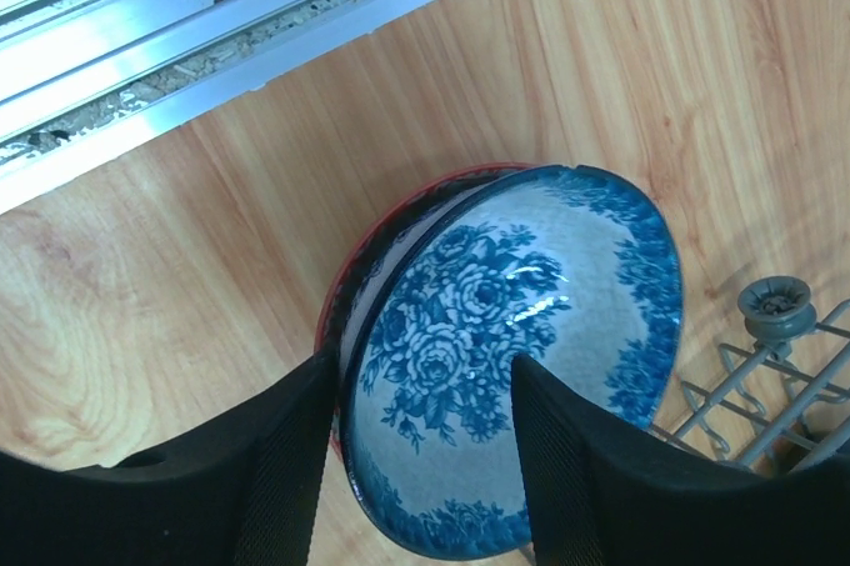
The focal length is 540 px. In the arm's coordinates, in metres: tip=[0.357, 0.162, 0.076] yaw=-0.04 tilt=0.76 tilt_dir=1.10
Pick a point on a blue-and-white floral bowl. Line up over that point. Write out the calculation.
Blue-and-white floral bowl: pixel (540, 276)
Where the gripper would land: (388, 335)
Gap right in the image ~ 0.057 m
Gap up in the image ~ 0.017 m
Image right, in the arm's axes = (cos(yaw), sin(yaw)) = (cos(-0.04), sin(-0.04)) = (0.999, -0.040)
Image up, in the arm's axes = (-sin(yaw), cos(yaw)) = (0.040, 0.999)
Move = gap right * image right + gap up * image up = 0.057 * (0.999, -0.040) + 0.017 * (0.040, 0.999) = (0.058, 0.015) m
New position = tip + move = (0.357, 0.162) + (0.058, 0.015) = (0.415, 0.177) m
Length of the move = sqrt(0.058**2 + 0.015**2) = 0.060 m
Lined up before the move (within 0.02 m)? 0.060 >= 0.02, so no
